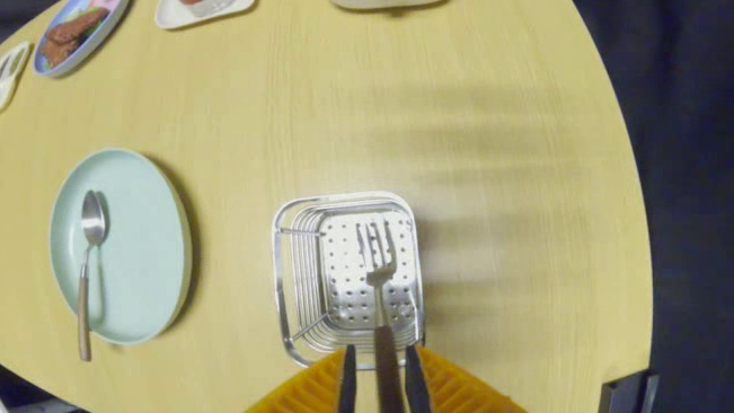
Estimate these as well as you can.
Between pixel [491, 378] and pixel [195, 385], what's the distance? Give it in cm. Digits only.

26.8

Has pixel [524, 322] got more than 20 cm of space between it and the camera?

yes

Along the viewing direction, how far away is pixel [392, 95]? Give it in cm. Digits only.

29.6

